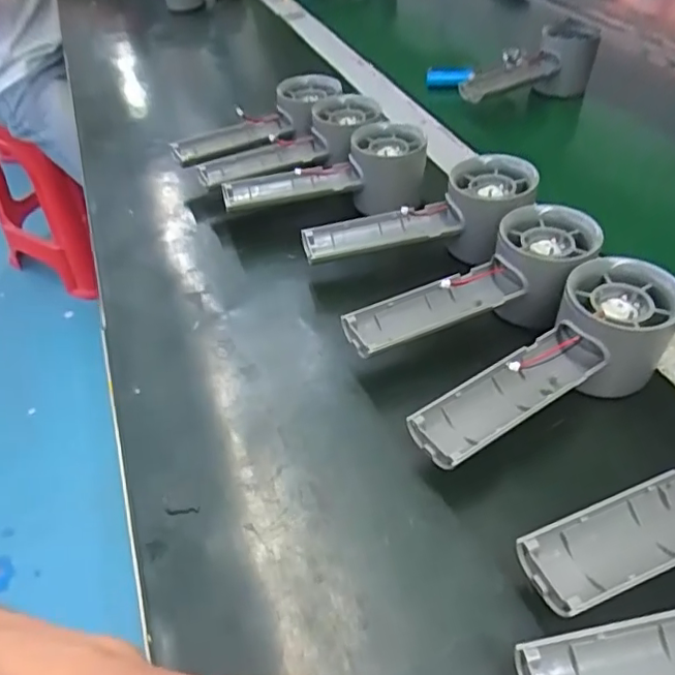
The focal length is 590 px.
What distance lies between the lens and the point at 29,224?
1437 mm

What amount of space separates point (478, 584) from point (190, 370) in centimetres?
20.6

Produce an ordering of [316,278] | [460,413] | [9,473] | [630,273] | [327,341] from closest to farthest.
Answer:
1. [460,413]
2. [630,273]
3. [327,341]
4. [316,278]
5. [9,473]

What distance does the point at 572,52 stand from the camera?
611 millimetres

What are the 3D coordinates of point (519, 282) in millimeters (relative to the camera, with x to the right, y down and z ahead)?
(107, -32, 357)

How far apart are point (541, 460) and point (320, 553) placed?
13.8 cm

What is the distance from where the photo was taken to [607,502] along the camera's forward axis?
25.9cm

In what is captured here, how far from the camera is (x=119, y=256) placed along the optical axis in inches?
18.01

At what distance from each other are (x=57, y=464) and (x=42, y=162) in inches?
24.78

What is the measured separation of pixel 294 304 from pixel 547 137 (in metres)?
0.460

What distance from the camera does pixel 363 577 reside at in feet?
0.860

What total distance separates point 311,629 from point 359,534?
0.155 ft

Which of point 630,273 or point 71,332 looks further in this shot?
point 71,332

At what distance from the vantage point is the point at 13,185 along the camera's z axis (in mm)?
1396

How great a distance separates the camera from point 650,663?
218 millimetres

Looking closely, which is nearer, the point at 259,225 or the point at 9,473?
the point at 259,225

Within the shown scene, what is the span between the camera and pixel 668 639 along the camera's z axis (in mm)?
222

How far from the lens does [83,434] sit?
1.260 meters

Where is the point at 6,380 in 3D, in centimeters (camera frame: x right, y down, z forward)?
(-73.0, 9.6, 126.8)

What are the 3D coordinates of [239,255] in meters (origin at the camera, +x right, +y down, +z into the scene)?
(-0.076, -0.063, 0.456)

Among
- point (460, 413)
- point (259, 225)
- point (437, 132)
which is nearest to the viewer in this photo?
point (460, 413)

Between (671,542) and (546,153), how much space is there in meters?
0.579

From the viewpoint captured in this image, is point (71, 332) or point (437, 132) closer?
point (437, 132)
